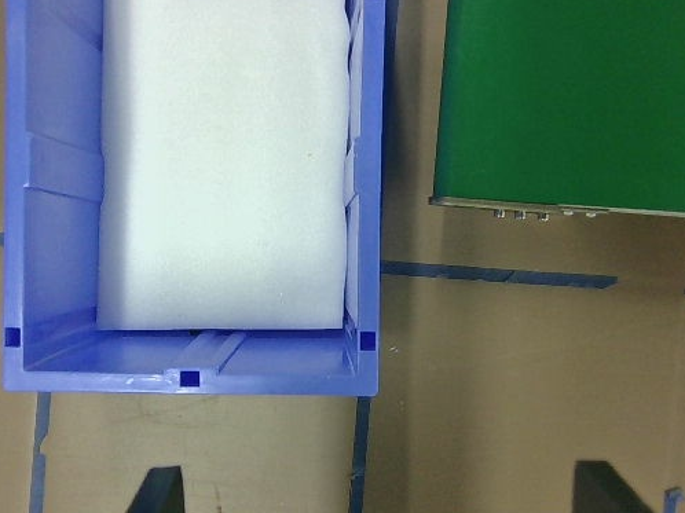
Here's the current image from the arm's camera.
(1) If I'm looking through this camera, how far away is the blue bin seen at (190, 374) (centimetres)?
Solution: ~34 cm
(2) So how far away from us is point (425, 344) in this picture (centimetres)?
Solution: ~48 cm
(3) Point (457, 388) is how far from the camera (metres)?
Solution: ~0.48 m
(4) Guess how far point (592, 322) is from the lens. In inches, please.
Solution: ~19 in
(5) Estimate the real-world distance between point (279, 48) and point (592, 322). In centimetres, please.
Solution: ~31 cm
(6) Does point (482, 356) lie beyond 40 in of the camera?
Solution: no
